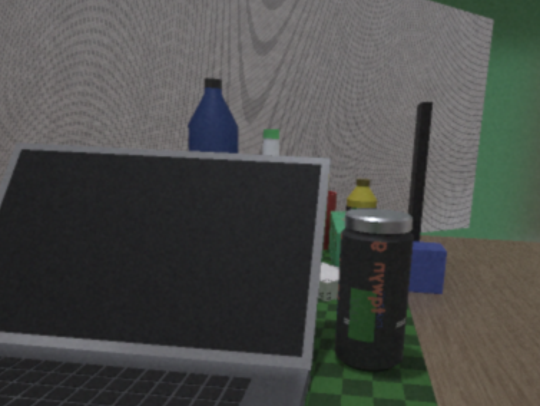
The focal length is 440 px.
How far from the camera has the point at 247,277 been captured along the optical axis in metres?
0.439

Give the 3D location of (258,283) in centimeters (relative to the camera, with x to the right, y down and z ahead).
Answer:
(-1.0, 7.9, 43.4)

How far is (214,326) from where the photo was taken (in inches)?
16.66

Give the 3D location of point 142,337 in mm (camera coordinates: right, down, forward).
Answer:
(-119, 129, 430)

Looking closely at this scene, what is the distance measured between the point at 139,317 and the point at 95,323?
4.3 cm

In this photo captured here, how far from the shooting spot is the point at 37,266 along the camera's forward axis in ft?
1.579

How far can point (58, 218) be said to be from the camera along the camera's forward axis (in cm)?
50.2

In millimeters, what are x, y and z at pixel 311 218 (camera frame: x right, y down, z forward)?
(44, 17, 454)

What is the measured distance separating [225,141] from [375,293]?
48.3cm

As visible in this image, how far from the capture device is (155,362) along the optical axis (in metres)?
0.409

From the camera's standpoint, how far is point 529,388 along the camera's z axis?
1.759 m

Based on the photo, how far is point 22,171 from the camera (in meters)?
0.536

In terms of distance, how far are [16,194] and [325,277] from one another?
1.241 ft

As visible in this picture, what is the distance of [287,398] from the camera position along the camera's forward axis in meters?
0.346

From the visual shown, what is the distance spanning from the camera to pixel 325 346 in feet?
1.514
